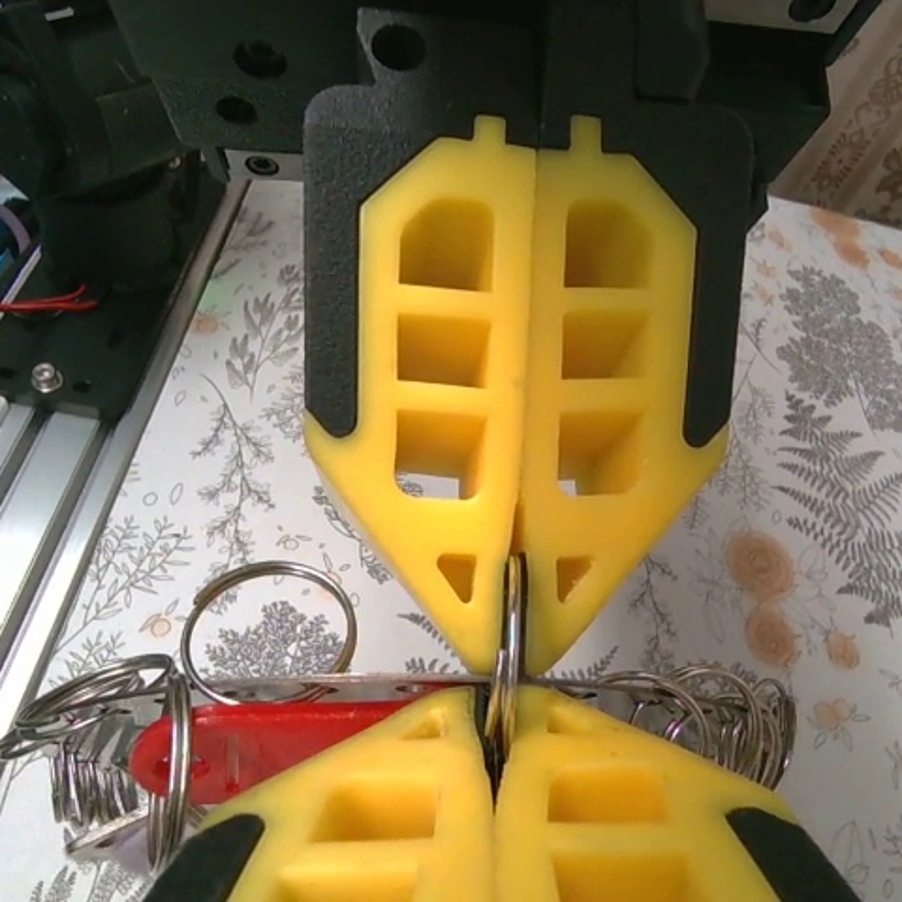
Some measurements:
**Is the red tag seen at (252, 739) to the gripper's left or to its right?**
left

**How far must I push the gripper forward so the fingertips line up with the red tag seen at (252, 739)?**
approx. 1.4 cm

